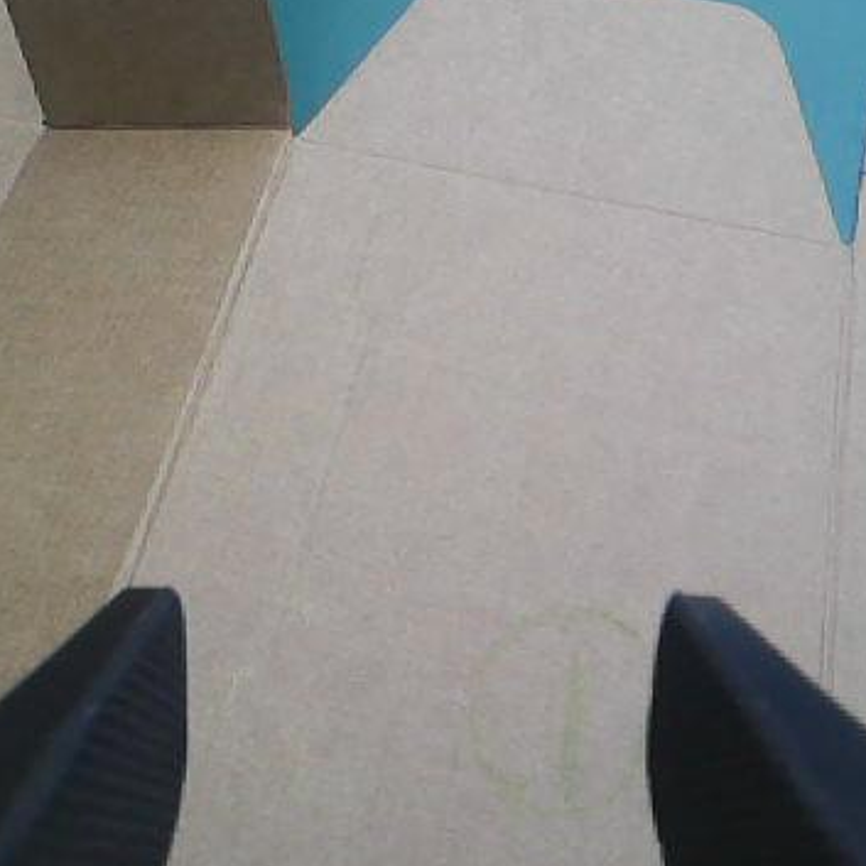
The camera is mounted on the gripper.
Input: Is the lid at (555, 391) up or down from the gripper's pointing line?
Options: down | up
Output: down
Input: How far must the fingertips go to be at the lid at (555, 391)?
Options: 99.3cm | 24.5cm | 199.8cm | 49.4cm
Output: 24.5cm
